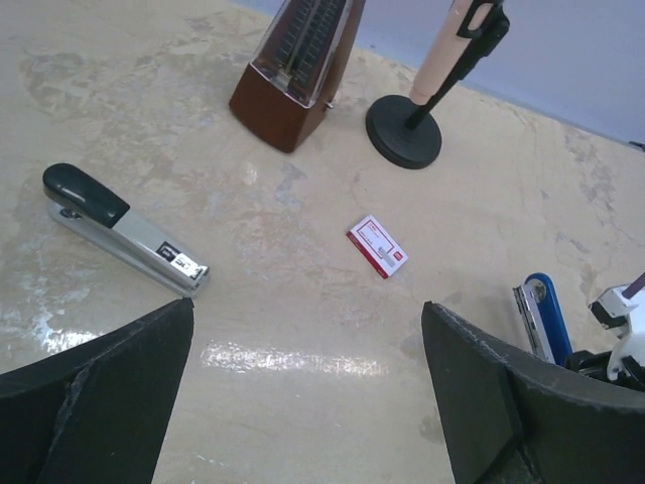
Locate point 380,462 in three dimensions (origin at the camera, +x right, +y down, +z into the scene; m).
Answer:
(0.049, 0.205, 0.368)

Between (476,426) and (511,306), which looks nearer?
(476,426)

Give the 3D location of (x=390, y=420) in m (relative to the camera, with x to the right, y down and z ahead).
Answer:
(0.061, 0.174, 0.387)

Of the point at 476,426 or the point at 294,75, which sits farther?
the point at 294,75

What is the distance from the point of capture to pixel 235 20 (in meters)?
0.51

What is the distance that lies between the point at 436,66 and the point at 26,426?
45.5 cm

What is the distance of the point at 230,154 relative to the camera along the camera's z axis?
43.2cm

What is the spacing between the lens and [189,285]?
0.34m

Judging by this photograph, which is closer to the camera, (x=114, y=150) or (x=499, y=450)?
(x=499, y=450)

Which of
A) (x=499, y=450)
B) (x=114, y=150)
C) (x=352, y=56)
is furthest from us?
(x=352, y=56)

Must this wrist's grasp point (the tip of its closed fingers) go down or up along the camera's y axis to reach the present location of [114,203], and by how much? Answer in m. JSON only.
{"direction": "up", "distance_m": 0.058}

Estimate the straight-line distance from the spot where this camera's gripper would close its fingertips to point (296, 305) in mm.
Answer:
251

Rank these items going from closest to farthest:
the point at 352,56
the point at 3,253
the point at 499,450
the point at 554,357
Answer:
the point at 499,450 < the point at 3,253 < the point at 554,357 < the point at 352,56

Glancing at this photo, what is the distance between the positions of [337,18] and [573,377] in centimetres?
35.3

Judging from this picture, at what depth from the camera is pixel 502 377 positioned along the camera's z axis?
83 mm

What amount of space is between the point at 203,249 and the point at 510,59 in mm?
583

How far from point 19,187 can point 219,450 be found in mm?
285

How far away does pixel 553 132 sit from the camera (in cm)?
69.8

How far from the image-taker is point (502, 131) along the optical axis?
0.64 metres

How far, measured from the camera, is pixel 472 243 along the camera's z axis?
51.9 cm

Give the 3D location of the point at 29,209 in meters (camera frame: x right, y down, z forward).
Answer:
(-0.259, -0.031, 0.336)

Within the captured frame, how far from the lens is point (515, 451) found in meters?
0.08

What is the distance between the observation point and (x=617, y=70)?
0.65 m

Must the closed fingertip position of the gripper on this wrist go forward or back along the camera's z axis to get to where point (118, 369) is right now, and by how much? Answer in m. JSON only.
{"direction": "back", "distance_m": 0.055}

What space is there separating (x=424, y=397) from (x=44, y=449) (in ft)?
1.29

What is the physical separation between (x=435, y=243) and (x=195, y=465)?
0.35 meters

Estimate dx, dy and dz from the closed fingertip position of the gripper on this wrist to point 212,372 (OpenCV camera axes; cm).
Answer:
(-9.4, 8.7, 19.5)
